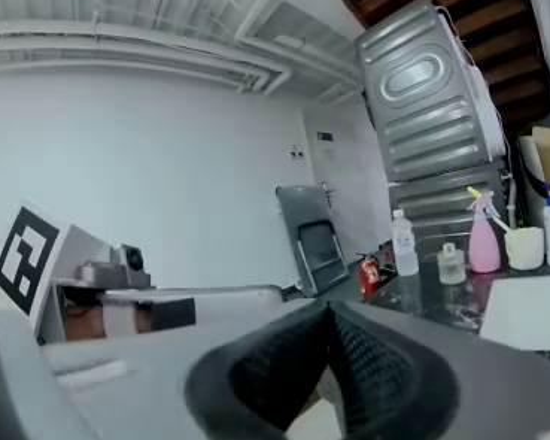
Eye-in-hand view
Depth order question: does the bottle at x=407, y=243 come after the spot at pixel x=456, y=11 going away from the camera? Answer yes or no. no
